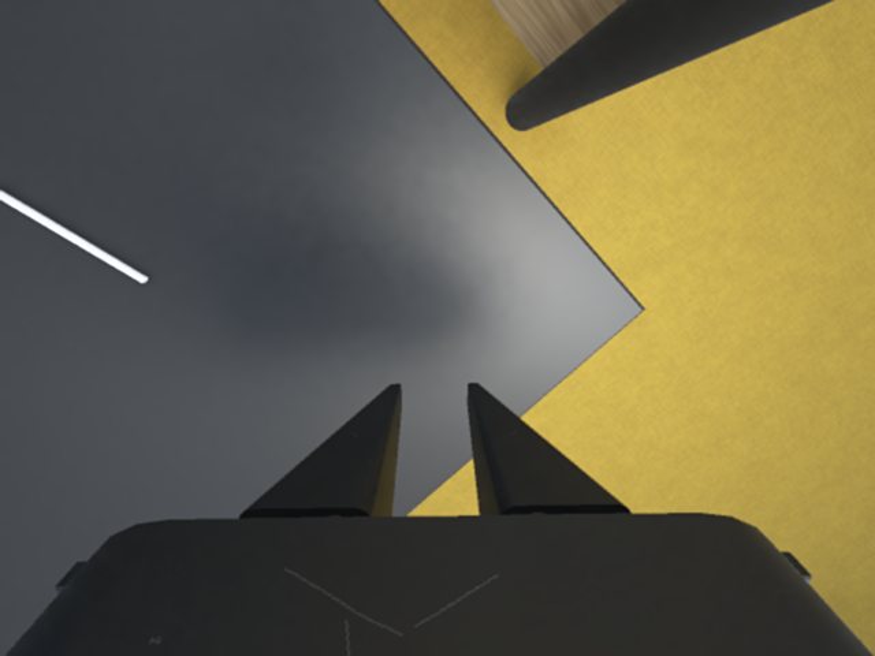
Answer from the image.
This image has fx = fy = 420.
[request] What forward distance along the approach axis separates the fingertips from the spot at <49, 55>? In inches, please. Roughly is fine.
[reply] 3 inches
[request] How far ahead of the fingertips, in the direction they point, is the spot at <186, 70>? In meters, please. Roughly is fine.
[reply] 0.08 meters
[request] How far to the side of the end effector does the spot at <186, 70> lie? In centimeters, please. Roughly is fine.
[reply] left by 11 centimeters
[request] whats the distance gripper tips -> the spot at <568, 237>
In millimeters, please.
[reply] 119 millimeters
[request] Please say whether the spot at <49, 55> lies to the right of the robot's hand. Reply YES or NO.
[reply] NO
